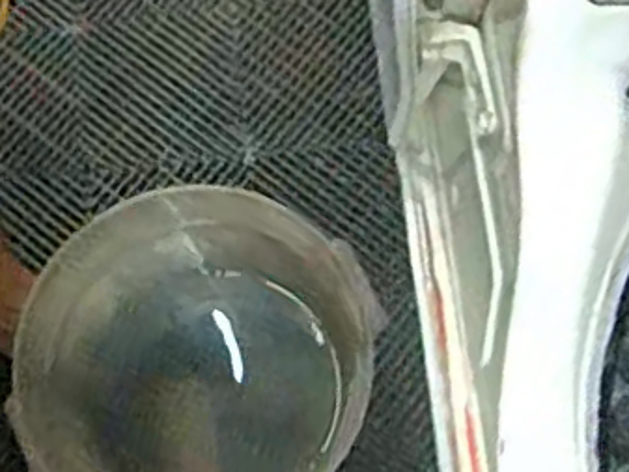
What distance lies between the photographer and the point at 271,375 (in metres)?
1.176

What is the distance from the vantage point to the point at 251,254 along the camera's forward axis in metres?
1.057

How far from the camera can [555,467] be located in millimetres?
792

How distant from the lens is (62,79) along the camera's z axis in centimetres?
131.2

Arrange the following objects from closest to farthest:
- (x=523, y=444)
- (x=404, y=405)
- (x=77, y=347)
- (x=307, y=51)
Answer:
1. (x=523, y=444)
2. (x=77, y=347)
3. (x=404, y=405)
4. (x=307, y=51)

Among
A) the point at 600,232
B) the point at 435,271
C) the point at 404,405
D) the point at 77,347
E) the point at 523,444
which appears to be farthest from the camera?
the point at 404,405

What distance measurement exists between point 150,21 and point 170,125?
150 mm

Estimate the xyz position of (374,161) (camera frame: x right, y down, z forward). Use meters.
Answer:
(0.072, -0.090, 1.255)

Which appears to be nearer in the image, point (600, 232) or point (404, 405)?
point (600, 232)

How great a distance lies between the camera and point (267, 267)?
3.466 ft

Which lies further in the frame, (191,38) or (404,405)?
(191,38)

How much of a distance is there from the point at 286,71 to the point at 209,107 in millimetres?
106

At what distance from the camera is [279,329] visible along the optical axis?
1.211 metres

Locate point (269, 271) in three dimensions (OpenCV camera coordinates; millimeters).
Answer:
(-46, 36, 1059)

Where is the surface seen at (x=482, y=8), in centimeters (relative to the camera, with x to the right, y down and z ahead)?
(12.3, -16.6, 75.9)

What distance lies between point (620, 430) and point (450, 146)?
0.278 meters

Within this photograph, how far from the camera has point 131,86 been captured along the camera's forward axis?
4.303 feet

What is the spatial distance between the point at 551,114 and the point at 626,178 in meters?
0.065

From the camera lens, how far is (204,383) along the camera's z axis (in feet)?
3.752

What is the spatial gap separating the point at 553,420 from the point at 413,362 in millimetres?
414

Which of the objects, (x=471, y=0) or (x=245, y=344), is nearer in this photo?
(x=471, y=0)

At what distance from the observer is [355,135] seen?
1.270 metres

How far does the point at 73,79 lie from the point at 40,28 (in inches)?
3.33
